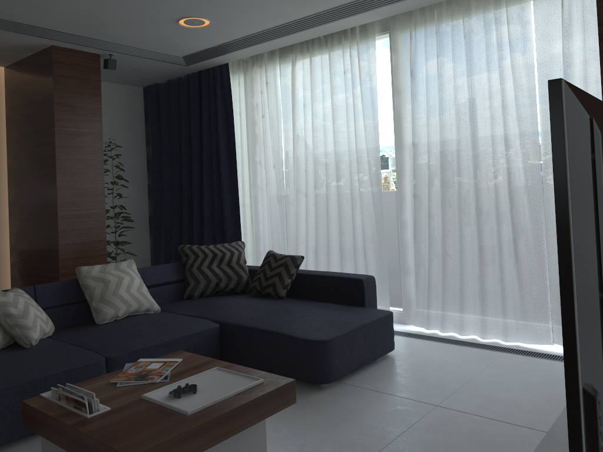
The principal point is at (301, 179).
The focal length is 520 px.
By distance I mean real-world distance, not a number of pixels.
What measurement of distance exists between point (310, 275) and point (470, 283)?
1213 mm

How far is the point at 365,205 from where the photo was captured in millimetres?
4527

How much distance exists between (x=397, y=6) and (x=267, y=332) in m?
2.60

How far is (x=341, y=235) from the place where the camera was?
467cm

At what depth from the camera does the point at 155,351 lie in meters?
3.07

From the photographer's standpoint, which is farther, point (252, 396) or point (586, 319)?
point (252, 396)

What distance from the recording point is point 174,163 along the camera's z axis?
610 centimetres

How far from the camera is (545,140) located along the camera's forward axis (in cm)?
355

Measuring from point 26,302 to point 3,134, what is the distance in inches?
113

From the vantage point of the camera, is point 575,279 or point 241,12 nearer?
point 575,279

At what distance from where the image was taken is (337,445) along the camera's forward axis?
235 centimetres

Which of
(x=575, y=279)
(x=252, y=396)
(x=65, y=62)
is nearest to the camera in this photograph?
(x=575, y=279)

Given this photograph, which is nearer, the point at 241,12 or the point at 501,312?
the point at 501,312

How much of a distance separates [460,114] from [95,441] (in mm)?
3201

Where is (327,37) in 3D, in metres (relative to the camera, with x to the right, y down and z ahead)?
(0.24, -1.32, 4.81)

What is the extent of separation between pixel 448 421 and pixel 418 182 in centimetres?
198

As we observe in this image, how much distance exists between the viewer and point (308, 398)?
114 inches

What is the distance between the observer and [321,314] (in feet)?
11.5

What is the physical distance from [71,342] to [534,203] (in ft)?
10.3

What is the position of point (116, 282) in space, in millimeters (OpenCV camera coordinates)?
(-1307, 724, 3671)

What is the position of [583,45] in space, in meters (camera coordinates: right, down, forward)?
(1.84, -0.87, 3.39)

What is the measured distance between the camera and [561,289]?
2.40ft

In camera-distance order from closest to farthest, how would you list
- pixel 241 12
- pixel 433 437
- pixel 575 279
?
pixel 575 279 < pixel 433 437 < pixel 241 12
